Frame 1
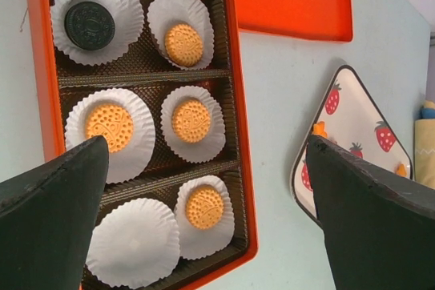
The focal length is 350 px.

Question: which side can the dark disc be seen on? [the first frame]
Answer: left

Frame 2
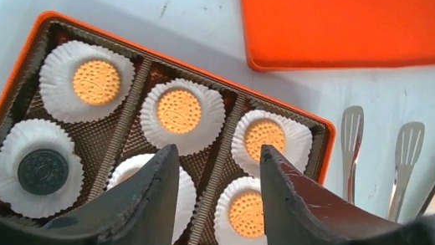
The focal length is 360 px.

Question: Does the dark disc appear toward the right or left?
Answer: left

